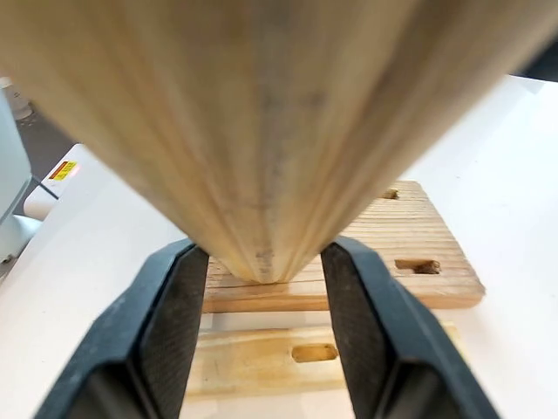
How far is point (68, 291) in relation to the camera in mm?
204

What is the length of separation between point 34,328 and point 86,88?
22.1cm

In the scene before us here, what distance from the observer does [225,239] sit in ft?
0.24

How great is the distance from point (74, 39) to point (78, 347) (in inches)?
2.24

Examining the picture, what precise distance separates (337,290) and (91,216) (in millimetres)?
257

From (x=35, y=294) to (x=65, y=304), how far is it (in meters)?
0.03

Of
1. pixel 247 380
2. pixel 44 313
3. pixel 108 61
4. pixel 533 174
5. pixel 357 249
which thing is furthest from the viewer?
pixel 533 174

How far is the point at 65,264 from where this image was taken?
0.714 feet

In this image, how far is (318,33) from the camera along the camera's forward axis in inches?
1.54

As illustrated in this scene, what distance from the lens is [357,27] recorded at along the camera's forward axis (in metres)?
0.04

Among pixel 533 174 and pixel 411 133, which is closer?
pixel 411 133

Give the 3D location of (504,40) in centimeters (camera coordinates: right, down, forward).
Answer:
(3.7, -3.0, 4.2)

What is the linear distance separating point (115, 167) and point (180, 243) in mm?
36

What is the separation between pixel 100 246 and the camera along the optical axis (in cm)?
23.0

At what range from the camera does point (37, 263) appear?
0.710ft

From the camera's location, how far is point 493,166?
0.35 metres

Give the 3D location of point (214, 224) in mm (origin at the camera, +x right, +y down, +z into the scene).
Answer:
(-15, 0, 67)

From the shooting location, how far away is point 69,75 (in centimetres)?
4.0

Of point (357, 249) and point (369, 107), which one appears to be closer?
point (369, 107)

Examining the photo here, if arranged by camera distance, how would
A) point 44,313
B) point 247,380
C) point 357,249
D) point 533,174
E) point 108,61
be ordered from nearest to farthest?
point 108,61, point 357,249, point 247,380, point 44,313, point 533,174

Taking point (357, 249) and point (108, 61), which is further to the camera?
point (357, 249)

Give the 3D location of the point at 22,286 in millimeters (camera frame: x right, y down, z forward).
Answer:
(-195, 48, 203)

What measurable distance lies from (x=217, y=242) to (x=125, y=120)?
1.50 inches
